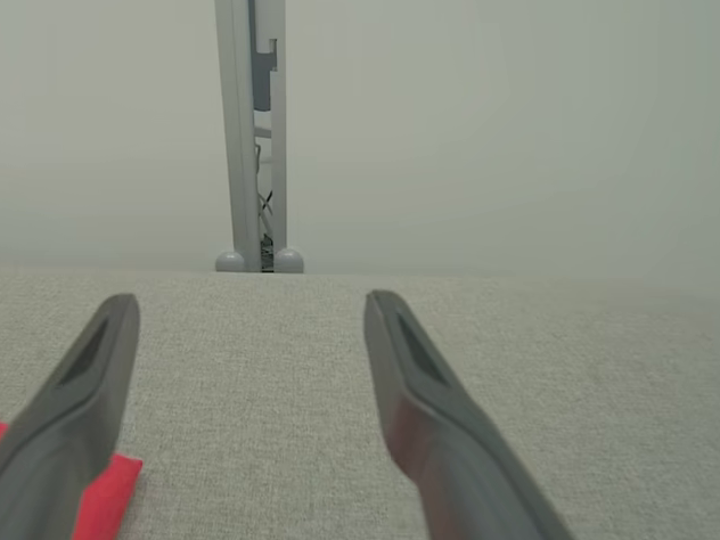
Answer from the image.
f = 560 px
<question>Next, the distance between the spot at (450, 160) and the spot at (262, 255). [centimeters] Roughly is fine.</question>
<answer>The straight-line distance between the spot at (450, 160) and the spot at (262, 255) is 27 centimetres.</answer>
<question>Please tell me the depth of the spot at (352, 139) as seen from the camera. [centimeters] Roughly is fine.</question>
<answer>Seen from the camera, the spot at (352, 139) lies at a depth of 67 centimetres.</answer>
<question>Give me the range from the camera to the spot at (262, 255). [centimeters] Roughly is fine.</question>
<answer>The spot at (262, 255) is at a depth of 75 centimetres.</answer>
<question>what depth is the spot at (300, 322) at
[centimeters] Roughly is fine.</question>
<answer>The z-distance from the camera to the spot at (300, 322) is 36 centimetres.</answer>
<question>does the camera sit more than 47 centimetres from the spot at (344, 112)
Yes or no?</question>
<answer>yes</answer>
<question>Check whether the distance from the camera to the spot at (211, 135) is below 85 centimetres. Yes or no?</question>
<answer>yes</answer>
